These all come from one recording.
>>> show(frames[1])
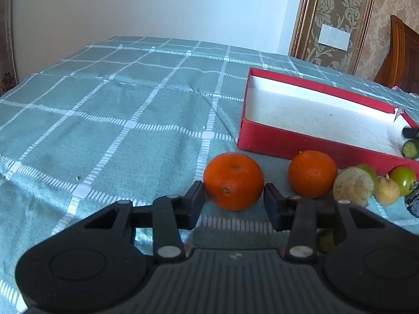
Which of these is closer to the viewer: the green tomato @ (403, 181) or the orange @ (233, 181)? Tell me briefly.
Closer: the orange
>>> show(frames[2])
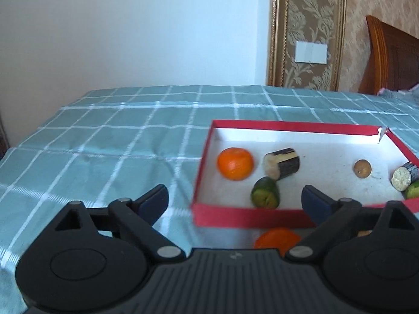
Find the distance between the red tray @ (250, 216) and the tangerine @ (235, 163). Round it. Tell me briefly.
Around 0.08 m.
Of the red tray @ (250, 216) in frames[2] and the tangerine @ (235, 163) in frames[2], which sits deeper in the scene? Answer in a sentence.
It's the tangerine.
